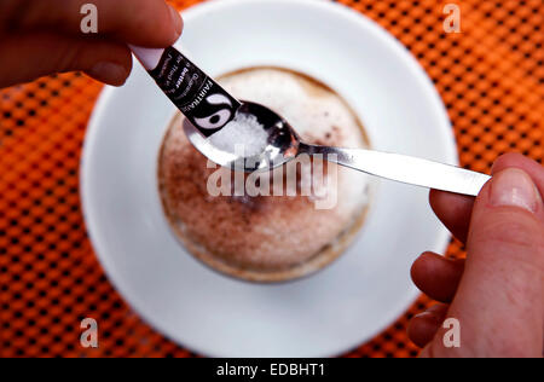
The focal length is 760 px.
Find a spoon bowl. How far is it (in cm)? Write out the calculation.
Pixel: (271, 151)
Edges: (194, 145), (300, 140)
Apparent size = √((300 - 194)² + (145 - 140)²) = 106 px
Physical size ≈ 4.1 cm
Depth = focal length · physical size / apparent size = 760 · 4.1 / 106 = 29.4 cm
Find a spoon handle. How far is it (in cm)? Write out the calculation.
Pixel: (405, 168)
Edges: (301, 146), (482, 185)
Apparent size = √((482 - 301)² + (185 - 146)²) = 185 px
Physical size ≈ 6.8 cm
Depth = focal length · physical size / apparent size = 760 · 6.8 / 185 = 27.9 cm
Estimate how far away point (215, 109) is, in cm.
27.3
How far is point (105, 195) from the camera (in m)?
0.328
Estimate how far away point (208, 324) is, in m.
0.330
